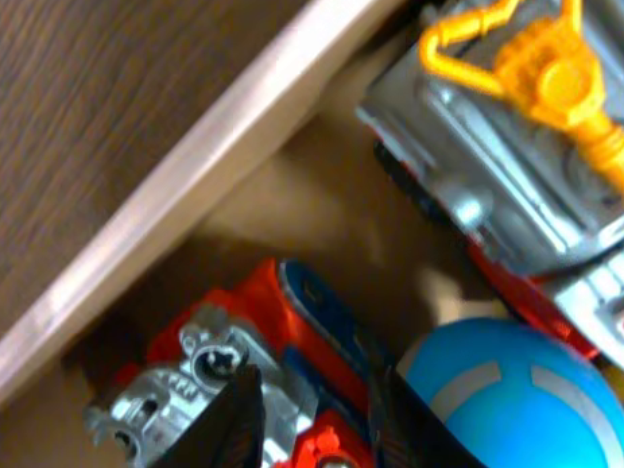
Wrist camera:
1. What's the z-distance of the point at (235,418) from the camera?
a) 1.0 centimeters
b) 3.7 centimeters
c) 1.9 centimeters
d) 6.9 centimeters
d
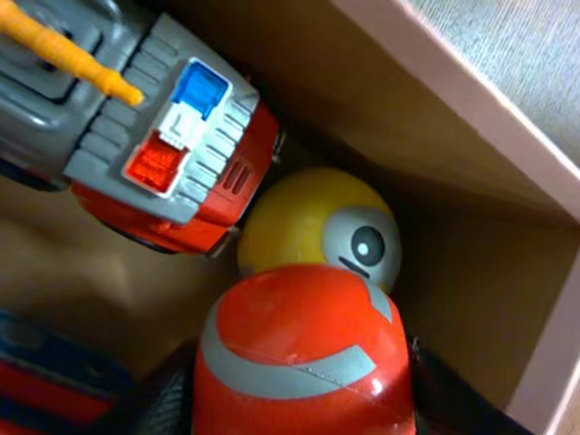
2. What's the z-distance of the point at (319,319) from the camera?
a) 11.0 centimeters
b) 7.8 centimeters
b
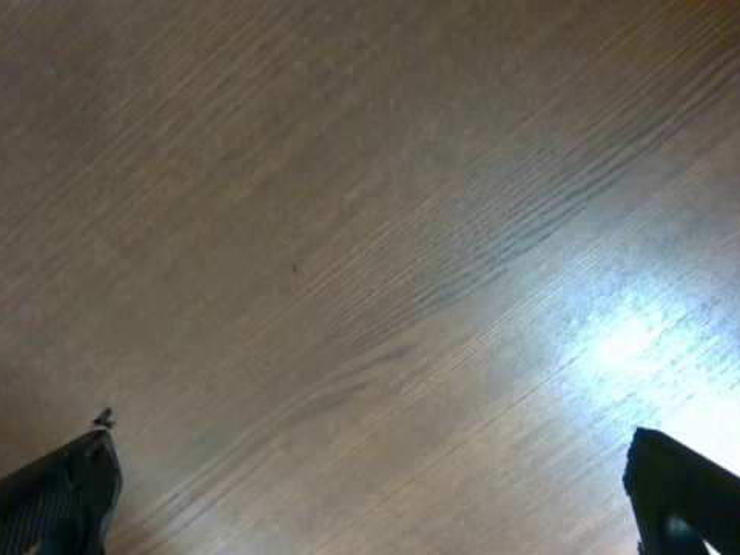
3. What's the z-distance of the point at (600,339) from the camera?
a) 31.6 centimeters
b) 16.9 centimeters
a
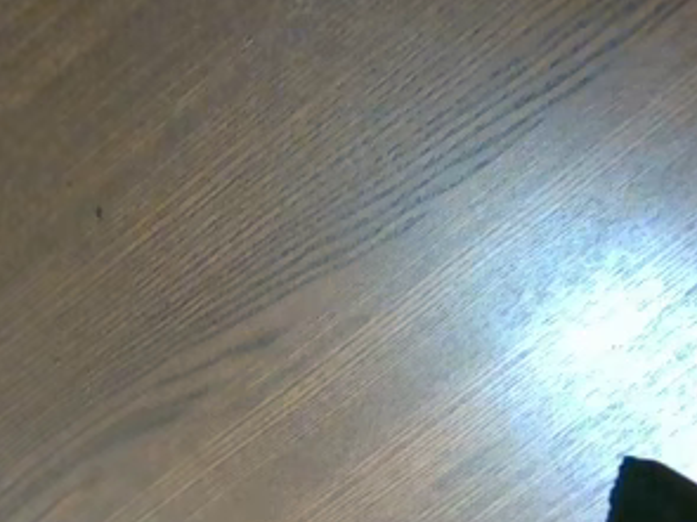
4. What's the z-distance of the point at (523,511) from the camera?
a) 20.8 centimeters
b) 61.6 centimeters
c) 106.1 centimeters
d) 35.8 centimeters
d
